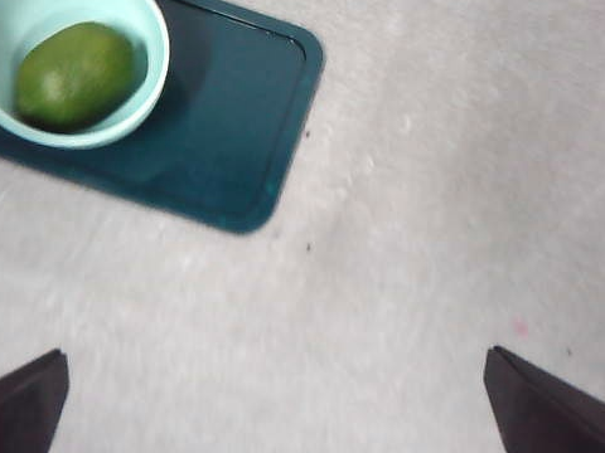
How far off is the surface at (470, 288) from whoever took this picture? (Unit: m) Round it. Digits only.
Answer: 0.41
whats closer to the camera the tray at (228, 120) or the dark green avocado at (74, 73)
Answer: dark green avocado
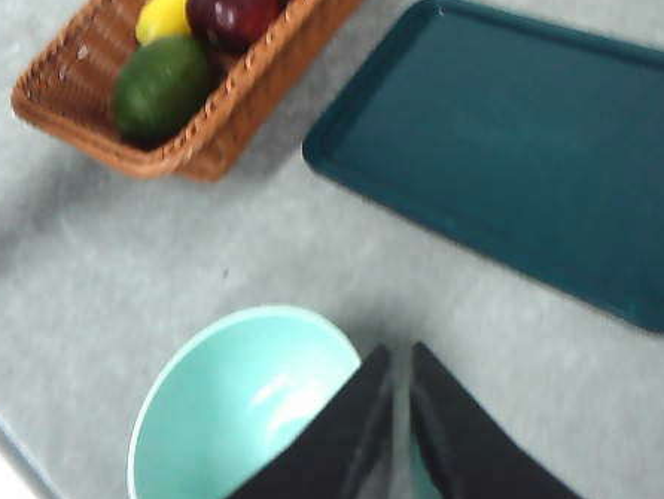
How far off is the surface at (347, 78) from whoever took this picture? (Unit: m) Round it. Digits only.
Answer: 0.47
whats closer to the camera the dark purple fruit at (232, 6) or the dark teal tray at (564, 155)
Answer: dark teal tray
